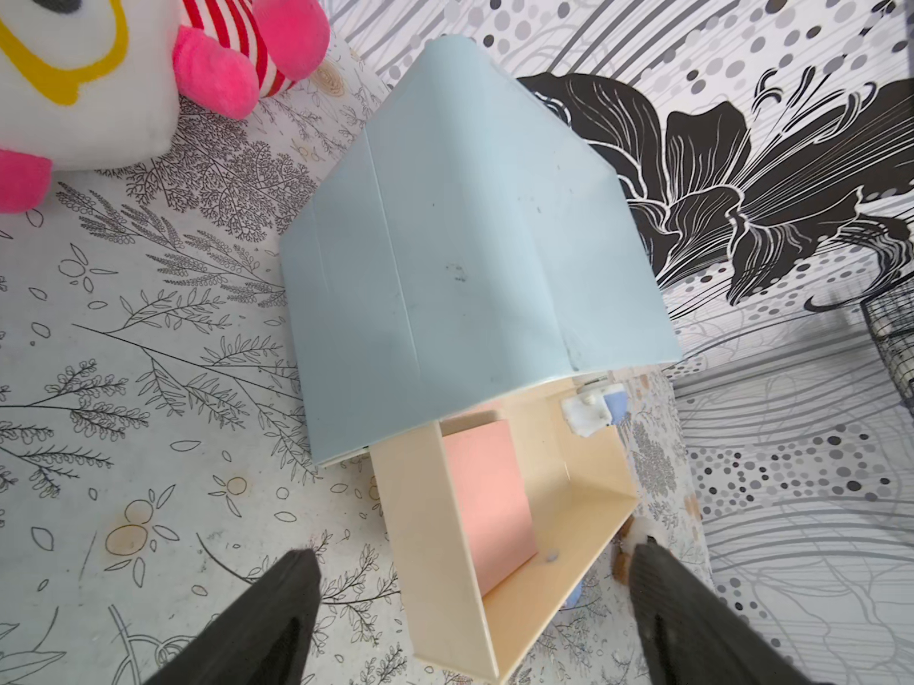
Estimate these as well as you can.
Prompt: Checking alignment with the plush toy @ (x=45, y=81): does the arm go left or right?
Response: left

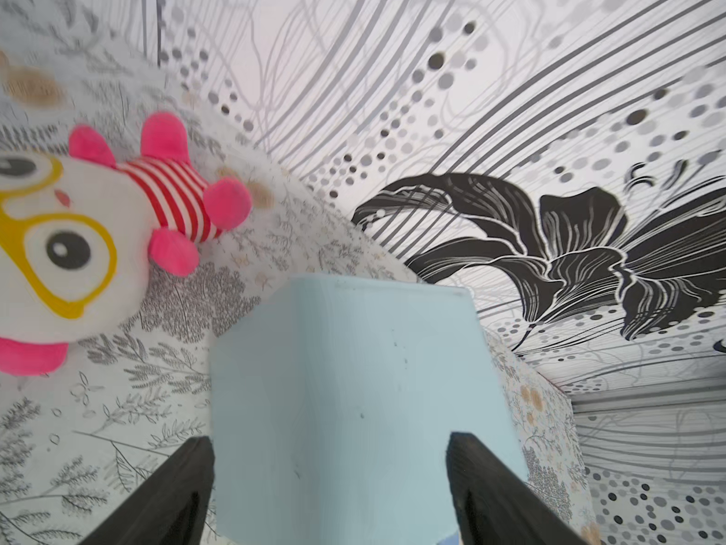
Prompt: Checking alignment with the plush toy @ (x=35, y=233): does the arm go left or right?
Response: left

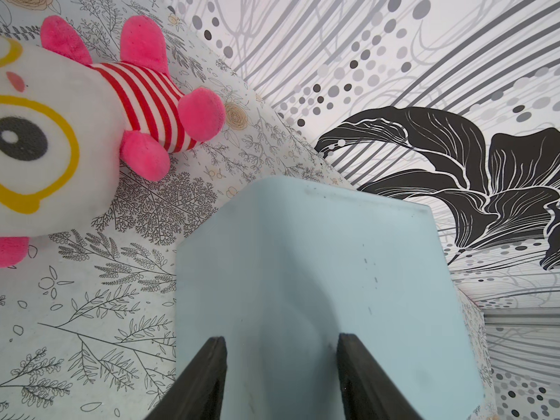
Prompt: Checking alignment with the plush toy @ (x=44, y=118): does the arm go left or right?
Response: left

